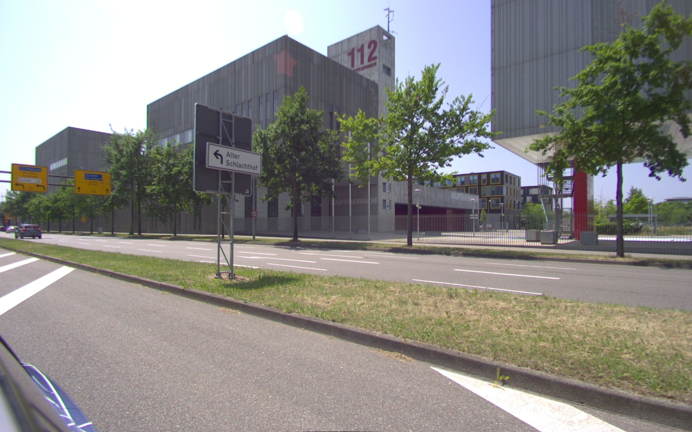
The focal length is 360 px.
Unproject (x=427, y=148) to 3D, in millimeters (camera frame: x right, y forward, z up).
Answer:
(4957, 20540, 3657)

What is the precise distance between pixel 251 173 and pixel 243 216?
38.5 metres

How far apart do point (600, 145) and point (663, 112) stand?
2675mm

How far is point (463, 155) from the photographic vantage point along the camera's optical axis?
19.1 meters

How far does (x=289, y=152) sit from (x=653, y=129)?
64.7 feet

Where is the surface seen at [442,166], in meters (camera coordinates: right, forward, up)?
(5.14, 18.16, 2.36)

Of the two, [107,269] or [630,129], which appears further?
[630,129]

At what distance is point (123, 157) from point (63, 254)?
3555 cm

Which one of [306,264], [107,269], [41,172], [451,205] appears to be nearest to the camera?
[107,269]

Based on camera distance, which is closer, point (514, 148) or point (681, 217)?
point (681, 217)

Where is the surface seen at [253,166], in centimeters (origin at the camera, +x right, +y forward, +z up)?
(-217, 898, 118)

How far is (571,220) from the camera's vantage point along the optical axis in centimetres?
3241

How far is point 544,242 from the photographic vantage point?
24042mm

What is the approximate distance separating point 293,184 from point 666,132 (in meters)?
21.9

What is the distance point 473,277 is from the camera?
9879 millimetres

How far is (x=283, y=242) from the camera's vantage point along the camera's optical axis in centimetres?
3181

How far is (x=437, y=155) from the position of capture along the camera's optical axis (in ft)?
71.9

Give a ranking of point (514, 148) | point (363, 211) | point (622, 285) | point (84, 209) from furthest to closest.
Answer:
point (84, 209) > point (363, 211) > point (514, 148) > point (622, 285)

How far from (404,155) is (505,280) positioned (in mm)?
12403

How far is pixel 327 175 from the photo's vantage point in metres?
27.4

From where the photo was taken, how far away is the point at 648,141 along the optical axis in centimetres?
1528

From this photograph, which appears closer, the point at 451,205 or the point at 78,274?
the point at 78,274

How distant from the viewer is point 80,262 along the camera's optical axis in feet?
39.5
